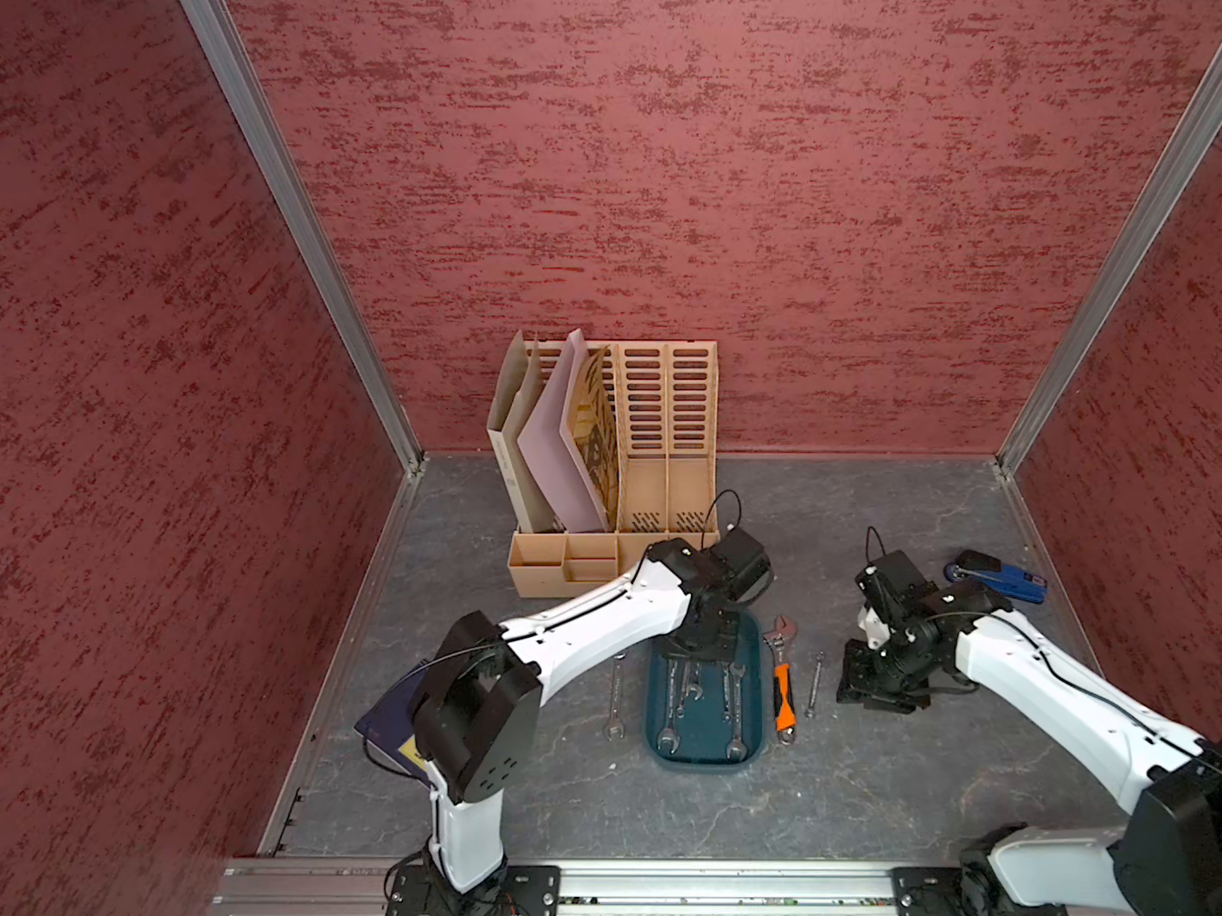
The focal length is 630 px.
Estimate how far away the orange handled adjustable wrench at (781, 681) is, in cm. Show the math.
Physical size ≈ 19.3 cm
Endpoints: (779, 617), (783, 745)
Size in the image = √((783 - 779)² + (745 - 617)²) = 128 px
Distance from the camera = focal length × physical size / size in the image = 630 × 19.3 / 128 = 95.0 cm
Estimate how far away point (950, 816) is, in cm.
82.7
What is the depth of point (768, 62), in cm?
75.3
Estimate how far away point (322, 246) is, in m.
0.919
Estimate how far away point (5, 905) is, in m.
0.521
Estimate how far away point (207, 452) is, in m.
0.740
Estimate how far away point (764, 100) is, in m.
0.784
